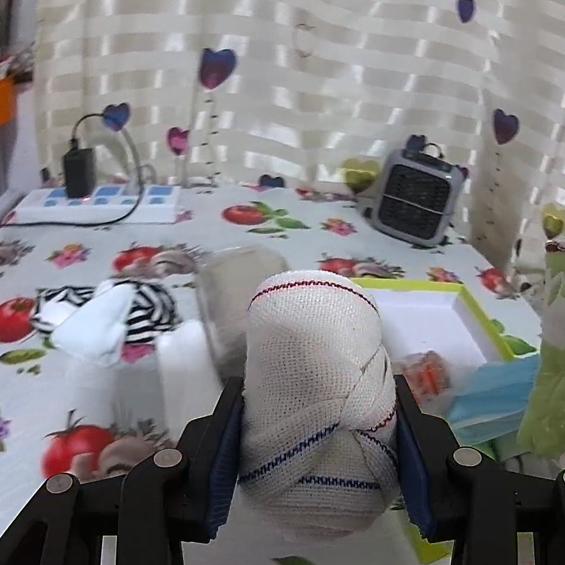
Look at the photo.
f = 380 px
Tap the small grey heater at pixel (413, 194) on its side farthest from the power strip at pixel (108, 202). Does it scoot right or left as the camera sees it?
left

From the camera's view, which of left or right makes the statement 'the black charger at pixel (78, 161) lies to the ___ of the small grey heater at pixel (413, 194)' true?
left

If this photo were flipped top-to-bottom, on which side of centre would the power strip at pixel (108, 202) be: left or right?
left

